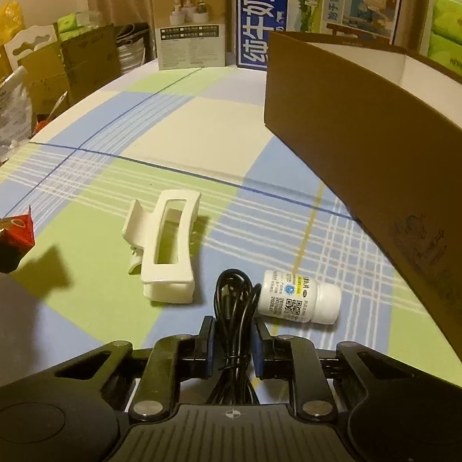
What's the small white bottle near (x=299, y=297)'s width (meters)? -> The real-world width of the small white bottle near (x=299, y=297) is close to 0.028 m.
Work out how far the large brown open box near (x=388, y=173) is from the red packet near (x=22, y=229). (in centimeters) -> Measured point to point, the large brown open box near (x=388, y=173) and the red packet near (x=22, y=229) are 25.3 cm apart.
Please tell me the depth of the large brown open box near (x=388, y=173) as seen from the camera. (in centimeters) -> From the viewpoint of this photo, the large brown open box near (x=388, y=173) is 17.8 cm away.
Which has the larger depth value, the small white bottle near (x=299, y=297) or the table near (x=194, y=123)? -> From the camera's viewpoint, the farther of the small white bottle near (x=299, y=297) and the table near (x=194, y=123) is the table.
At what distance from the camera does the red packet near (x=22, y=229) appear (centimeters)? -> The z-distance from the camera to the red packet near (x=22, y=229) is 15.4 cm.
